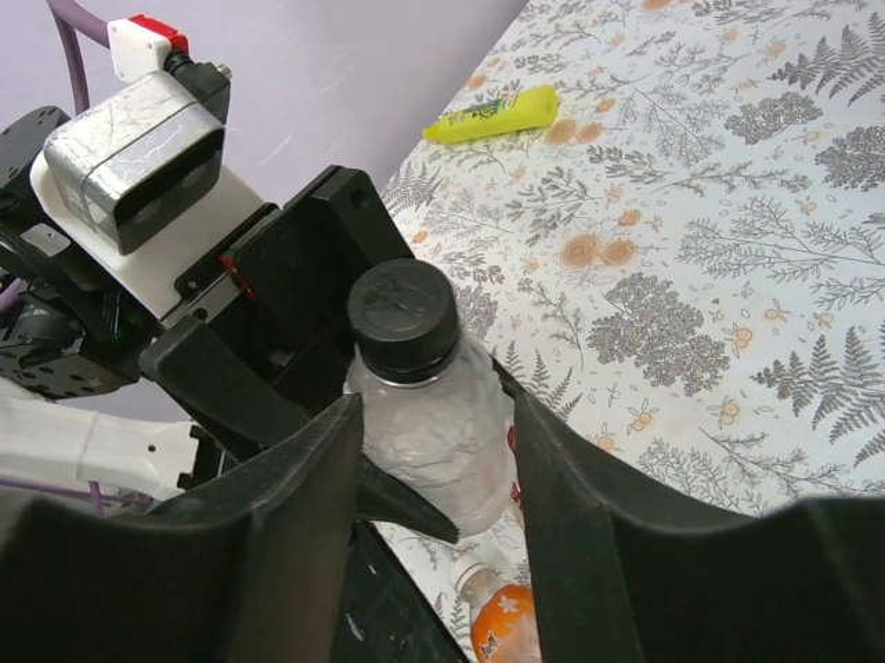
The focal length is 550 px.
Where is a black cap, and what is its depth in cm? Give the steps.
Pixel: (401, 303)
Endpoints: (388, 261), (422, 381)
Span in the image = sqrt((422 - 388)**2 + (381 - 261)**2) = 125 px
Real span ~ 3.5 cm
Depth = focal length * real span / span in the image = 550 * 3.5 / 125 = 15.4 cm
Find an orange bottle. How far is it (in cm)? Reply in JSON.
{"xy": [502, 608], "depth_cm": 35.4}
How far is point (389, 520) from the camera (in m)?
0.203
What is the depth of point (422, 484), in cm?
18.4
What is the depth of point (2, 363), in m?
0.276
